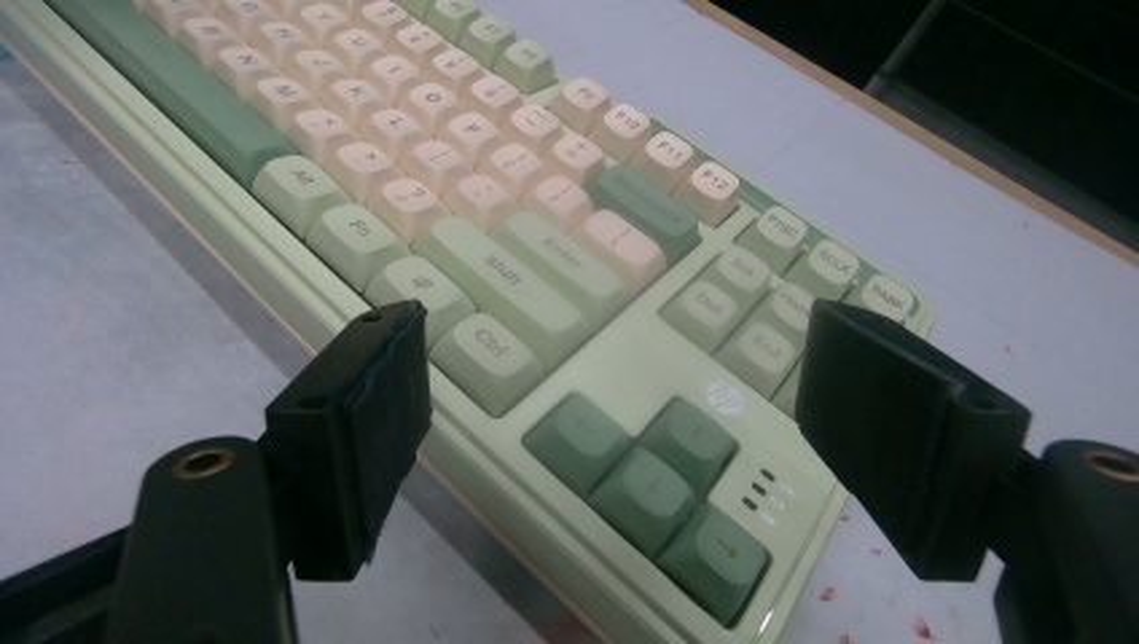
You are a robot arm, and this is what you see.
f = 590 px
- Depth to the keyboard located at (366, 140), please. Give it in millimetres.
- About 177 mm.
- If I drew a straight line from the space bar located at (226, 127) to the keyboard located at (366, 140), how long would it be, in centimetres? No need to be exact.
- About 4 cm.
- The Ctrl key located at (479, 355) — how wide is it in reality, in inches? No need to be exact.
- About 1 in.
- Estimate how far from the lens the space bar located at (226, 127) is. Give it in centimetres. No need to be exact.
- About 16 cm.
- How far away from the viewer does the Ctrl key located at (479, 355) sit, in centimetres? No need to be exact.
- About 13 cm.
